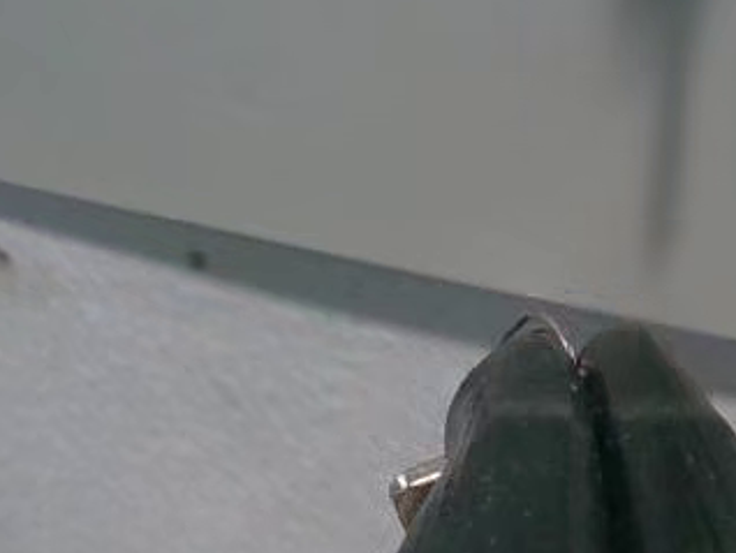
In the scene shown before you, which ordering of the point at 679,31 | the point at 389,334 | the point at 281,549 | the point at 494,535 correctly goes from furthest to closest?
the point at 281,549
the point at 389,334
the point at 679,31
the point at 494,535

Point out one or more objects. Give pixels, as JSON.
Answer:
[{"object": "thin metal ring", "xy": [565, 343]}]

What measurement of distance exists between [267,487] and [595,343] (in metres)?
0.08

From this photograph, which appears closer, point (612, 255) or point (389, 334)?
point (612, 255)

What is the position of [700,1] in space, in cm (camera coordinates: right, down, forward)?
(3.7, -3.1, 10.1)

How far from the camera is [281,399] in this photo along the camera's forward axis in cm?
16.2

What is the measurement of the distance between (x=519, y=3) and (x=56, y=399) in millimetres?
129

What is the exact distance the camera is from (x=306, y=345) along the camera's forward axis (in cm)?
15.5

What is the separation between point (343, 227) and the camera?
0.461 ft

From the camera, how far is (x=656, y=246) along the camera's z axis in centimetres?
11.4

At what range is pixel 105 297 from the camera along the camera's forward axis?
17.6cm

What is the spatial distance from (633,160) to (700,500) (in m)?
0.06

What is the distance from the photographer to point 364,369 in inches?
5.90

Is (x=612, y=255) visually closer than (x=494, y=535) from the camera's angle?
No

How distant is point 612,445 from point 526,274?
5.6cm

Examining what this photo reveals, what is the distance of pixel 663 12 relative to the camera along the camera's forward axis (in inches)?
4.11

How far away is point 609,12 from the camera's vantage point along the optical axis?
0.11 m

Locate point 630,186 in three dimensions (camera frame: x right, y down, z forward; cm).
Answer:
(3.2, -1.1, 11.3)
